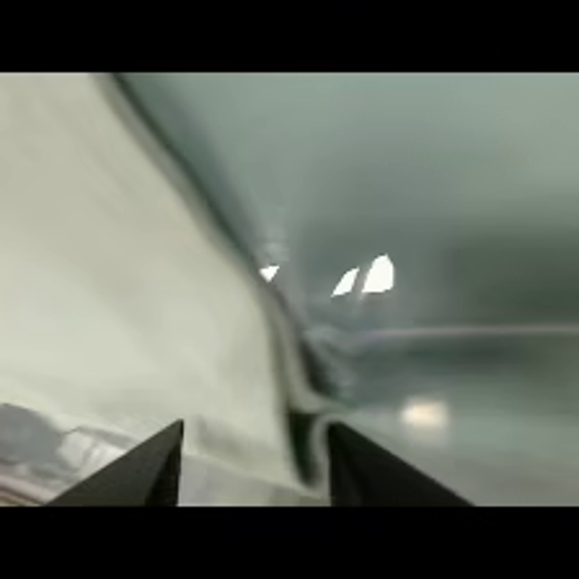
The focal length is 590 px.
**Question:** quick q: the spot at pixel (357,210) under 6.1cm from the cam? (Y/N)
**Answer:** N

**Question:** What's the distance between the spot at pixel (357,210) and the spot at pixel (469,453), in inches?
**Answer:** 3.3in

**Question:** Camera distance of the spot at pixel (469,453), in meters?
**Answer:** 0.170m

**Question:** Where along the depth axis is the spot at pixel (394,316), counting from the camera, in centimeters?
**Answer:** 14.5cm

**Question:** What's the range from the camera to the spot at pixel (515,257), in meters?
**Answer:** 0.118m

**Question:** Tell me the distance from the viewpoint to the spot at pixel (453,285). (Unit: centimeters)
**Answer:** 13.0cm

